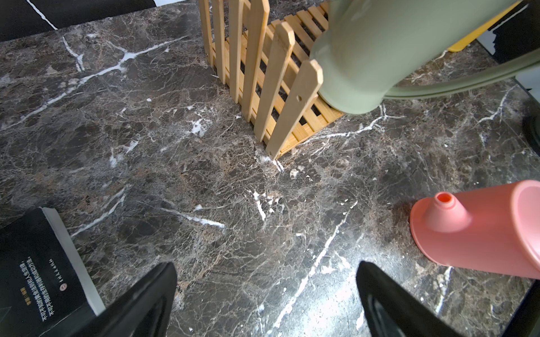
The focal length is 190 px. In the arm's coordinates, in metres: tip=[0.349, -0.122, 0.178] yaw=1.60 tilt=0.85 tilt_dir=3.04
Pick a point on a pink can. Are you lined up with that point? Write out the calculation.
Pink can: at (481, 228)
Where the gripper would land if it went straight down: (246, 252)
Error right in the image ≈ 0.251 m
Error up in the image ≈ 0.025 m
Image right, in the arm's axes = (cos(yaw), sin(yaw)) = (cos(1.60), sin(1.60)) = (-0.029, 1.000)
Image up, in the arm's axes = (-sin(yaw), cos(yaw)) = (-1.000, -0.029)
Move = error right × image right + error up × image up = 0.251 × (-0.029, 1.000) + 0.025 × (-1.000, -0.029) = (-0.032, 0.250) m
Goal = tip + move = (0.349, -0.122) + (-0.032, 0.250) = (0.317, 0.128) m
Distance to move = √((-0.032)² + 0.250²) = 0.252 m
Lined up (within 0.02 m)? 0.252 ≥ 0.02, so no
